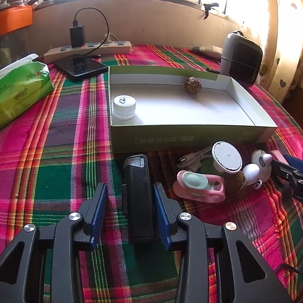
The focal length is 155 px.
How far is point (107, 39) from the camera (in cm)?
36.4
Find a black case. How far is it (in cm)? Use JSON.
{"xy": [138, 200], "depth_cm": 10.4}
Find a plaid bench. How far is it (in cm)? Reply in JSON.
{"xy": [59, 173], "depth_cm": 13.6}
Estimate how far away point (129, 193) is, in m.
0.108
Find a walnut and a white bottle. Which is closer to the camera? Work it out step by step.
Walnut: pixel (191, 84), depth: about 21.9 cm
White bottle: pixel (124, 106), depth: about 16.8 cm
Compare the depths: 16.8 < 21.9
Closer: white bottle
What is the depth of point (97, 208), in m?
0.088
